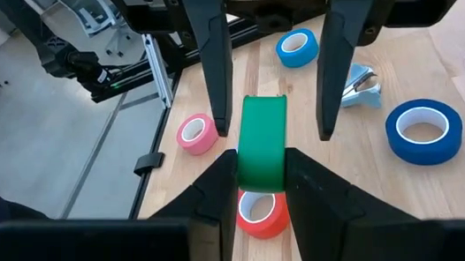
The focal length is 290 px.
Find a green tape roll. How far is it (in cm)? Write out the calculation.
Pixel: (262, 147)
Opposite edges: (259, 191), (263, 96)
Size in the image = √((263 − 259)² + (191 − 96)²) = 95 px
Real size ≈ 3.7 cm
Distance = focal length × real size / size in the image = 290 × 3.7 / 95 = 11.3 cm
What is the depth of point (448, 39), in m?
0.335
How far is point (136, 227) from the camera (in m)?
0.035
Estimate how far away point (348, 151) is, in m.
0.312
